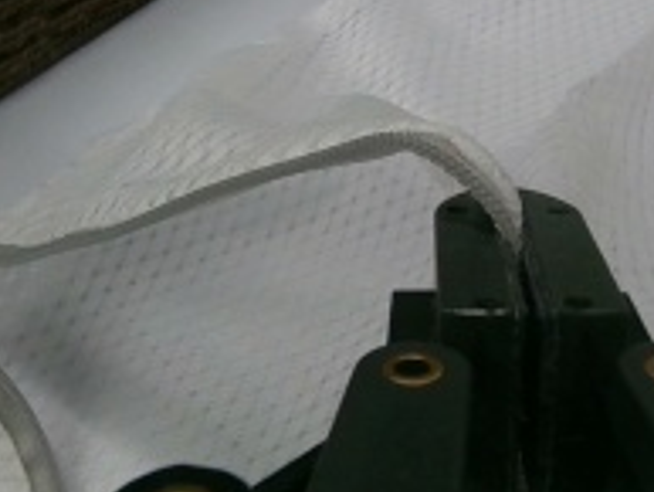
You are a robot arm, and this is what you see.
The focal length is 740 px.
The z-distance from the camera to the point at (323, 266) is 217 millimeters.
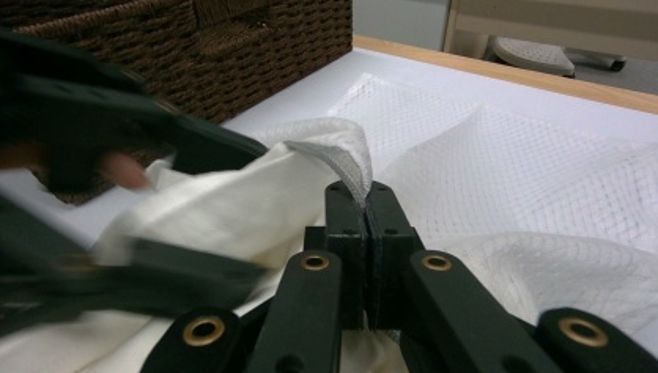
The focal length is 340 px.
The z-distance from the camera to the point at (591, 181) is 248 millimeters.
